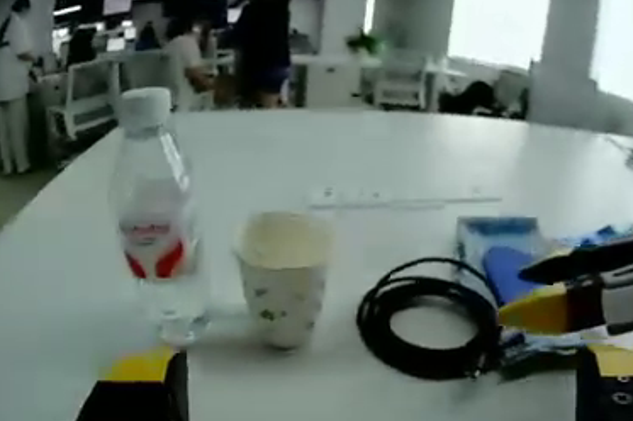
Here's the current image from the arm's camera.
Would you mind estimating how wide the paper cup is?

Approximately 5.2 centimetres

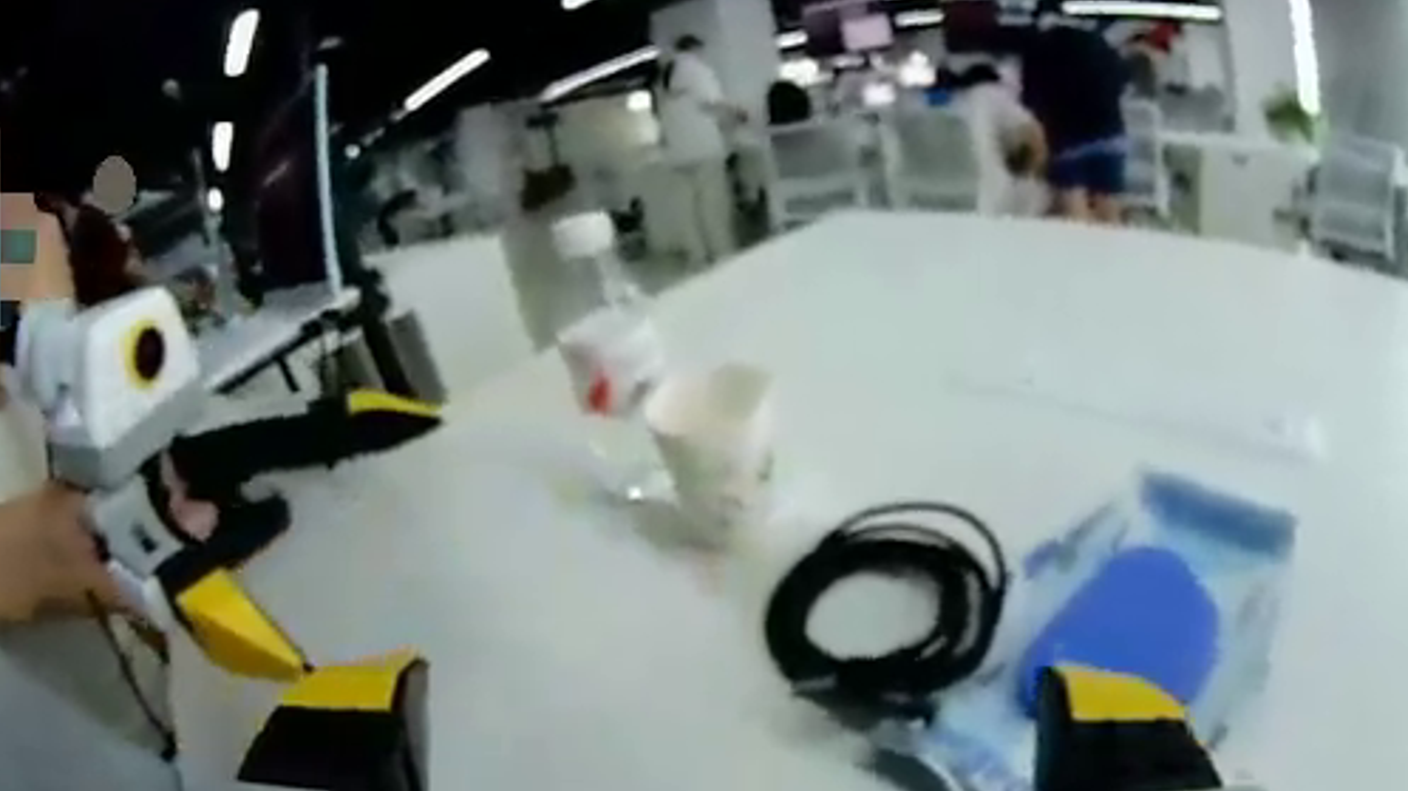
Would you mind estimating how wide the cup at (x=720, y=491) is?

Approximately 5.5 centimetres

